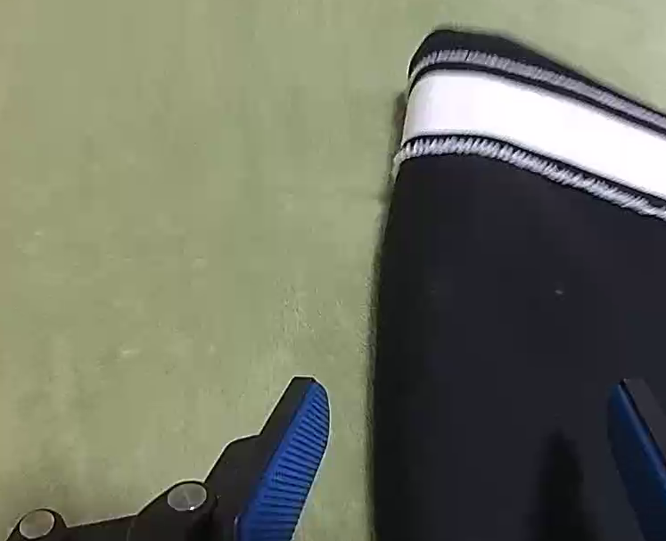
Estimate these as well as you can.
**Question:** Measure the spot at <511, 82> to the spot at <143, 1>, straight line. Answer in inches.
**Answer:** 6.8

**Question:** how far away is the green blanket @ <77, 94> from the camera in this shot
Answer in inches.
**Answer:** 7.5

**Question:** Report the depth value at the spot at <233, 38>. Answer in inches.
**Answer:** 8.5

